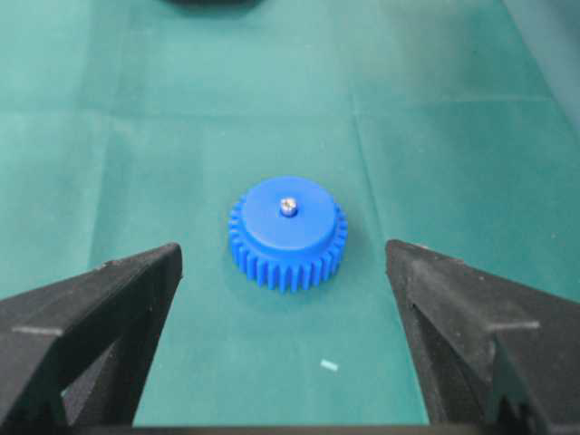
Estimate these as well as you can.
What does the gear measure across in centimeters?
~8.8 cm
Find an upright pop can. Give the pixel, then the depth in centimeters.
This image doesn't seem to have an upright pop can in it.
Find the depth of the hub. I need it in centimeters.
~43.0 cm
